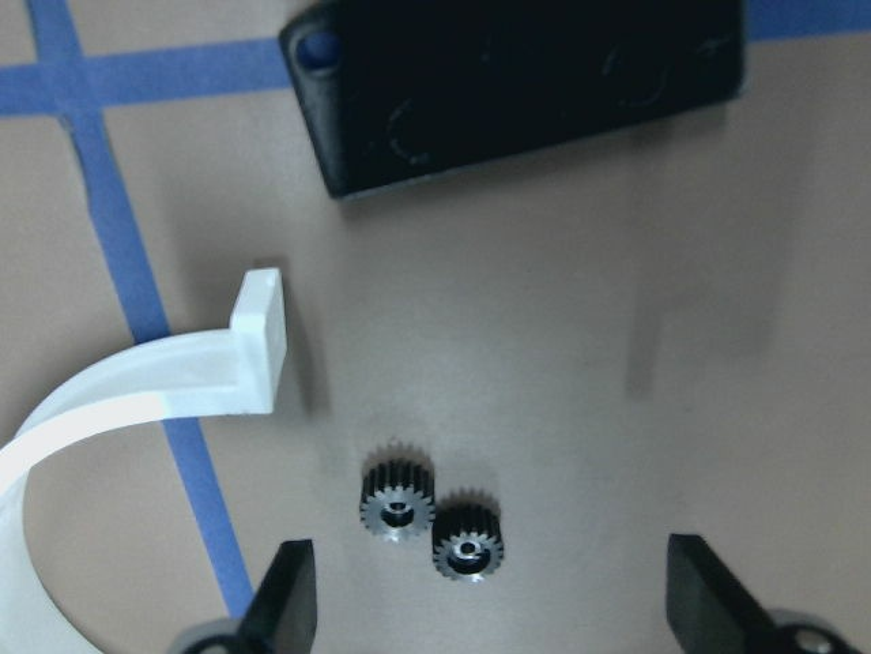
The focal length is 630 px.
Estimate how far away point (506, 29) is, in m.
0.121
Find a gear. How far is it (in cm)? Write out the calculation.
Location: (398, 504)
Endpoints: (394, 459), (398, 540)
Span in pixels = √((398 − 394)² + (540 − 459)²) = 81 px
Real span ≈ 2.3 cm
Distance from the camera = focal length × real span ÷ span in pixels = 630 × 2.3 ÷ 81 = 17.9 cm
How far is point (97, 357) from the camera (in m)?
0.162
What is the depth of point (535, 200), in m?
0.148
